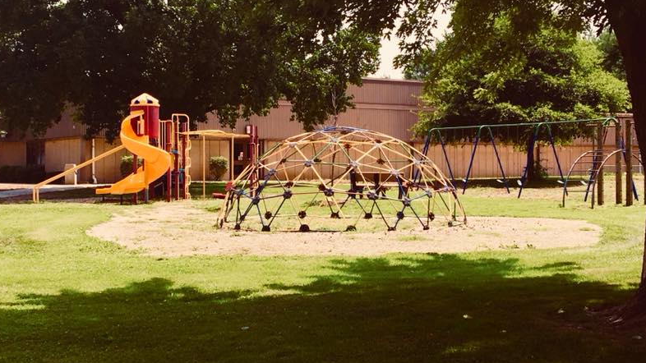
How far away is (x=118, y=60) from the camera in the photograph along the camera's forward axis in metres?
24.9

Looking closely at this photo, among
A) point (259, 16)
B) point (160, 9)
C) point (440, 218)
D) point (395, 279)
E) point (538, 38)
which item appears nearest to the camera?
point (259, 16)

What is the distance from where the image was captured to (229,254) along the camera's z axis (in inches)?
448

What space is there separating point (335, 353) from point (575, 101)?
28.9 m

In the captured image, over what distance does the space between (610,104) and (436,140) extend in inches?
391

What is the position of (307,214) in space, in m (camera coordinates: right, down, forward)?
(-0.39, 0.85, 18.38)

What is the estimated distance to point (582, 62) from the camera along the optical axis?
108ft

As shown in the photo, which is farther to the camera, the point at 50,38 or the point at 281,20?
the point at 50,38

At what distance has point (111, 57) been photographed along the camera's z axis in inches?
982

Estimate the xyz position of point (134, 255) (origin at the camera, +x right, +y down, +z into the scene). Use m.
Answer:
(-2.95, 1.15, 11.35)

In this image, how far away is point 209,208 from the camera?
2056 centimetres

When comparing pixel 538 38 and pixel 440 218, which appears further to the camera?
pixel 538 38

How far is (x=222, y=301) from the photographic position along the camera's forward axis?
300 inches

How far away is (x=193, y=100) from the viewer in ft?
91.8

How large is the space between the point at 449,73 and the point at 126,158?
1669 centimetres

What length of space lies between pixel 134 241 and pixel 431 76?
20.3 ft

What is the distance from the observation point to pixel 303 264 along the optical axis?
33.5 feet

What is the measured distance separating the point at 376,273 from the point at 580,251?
12.1 feet

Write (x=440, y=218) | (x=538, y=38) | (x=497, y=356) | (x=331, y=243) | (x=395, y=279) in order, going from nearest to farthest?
(x=497, y=356), (x=395, y=279), (x=331, y=243), (x=440, y=218), (x=538, y=38)

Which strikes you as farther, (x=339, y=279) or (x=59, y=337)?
(x=339, y=279)

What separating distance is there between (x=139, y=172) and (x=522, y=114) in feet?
55.7

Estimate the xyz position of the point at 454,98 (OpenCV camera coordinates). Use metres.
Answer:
(6.30, -3.94, 33.84)

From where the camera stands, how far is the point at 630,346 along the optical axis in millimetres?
5459
